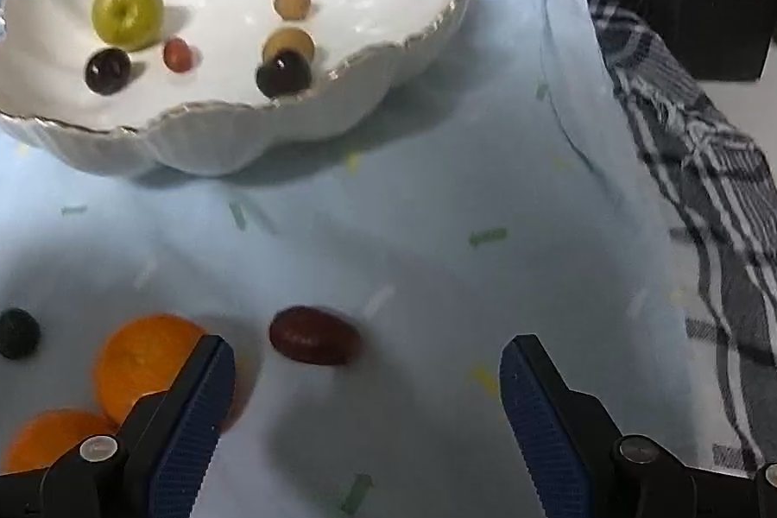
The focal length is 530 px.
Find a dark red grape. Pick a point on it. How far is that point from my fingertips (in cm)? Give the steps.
Where the fingertips would meet: pixel (372, 346), depth ≈ 12.9 cm
Dark red grape: pixel (313, 336), depth ≈ 17.2 cm
Ahead = object depth − fingertip depth = 17.2 − 12.9 = 4.3 cm
Right of the fingertips ≈ -1.9 cm
Down from the fingertips ≈ 0.9 cm
Distance = √(ahead² + right² + down²) = √(4.3² + (-1.9)² + 0.9²) = 4.8 cm
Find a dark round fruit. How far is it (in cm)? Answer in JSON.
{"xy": [17, 333], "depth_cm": 17.5}
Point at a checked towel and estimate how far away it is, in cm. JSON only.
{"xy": [775, 349], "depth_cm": 16.1}
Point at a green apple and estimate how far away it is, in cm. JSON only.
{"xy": [128, 12], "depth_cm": 28.8}
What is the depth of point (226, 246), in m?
0.208
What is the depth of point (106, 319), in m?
0.188
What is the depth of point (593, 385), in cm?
15.5
